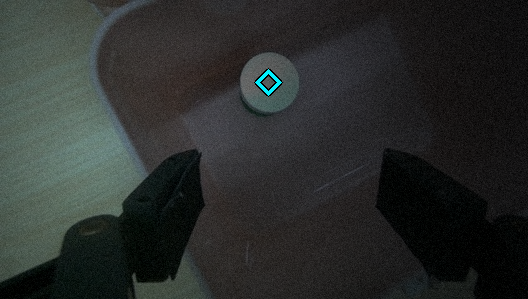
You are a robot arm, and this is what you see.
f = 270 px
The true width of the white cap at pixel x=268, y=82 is four centimetres.
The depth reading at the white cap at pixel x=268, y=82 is eighteen centimetres.
